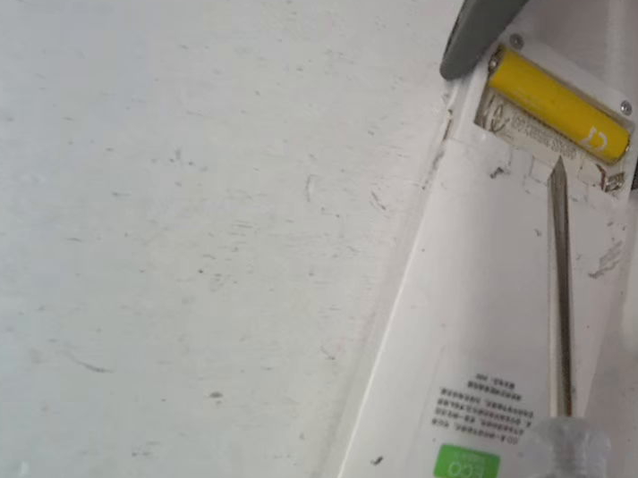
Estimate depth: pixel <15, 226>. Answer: Roughly 14.1 centimeters.
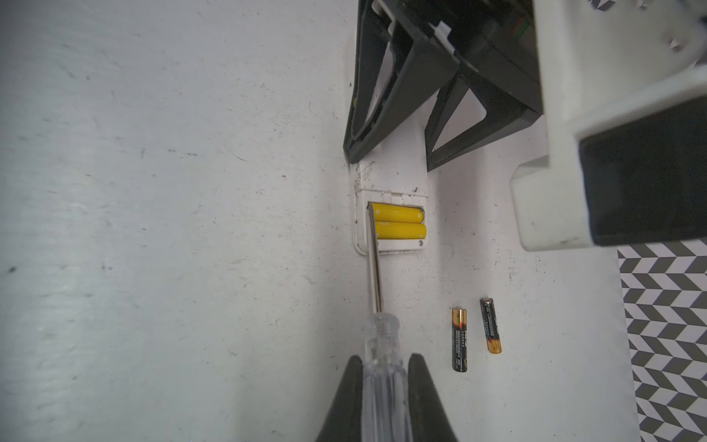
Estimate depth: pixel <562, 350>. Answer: Roughly 28.3 centimeters.
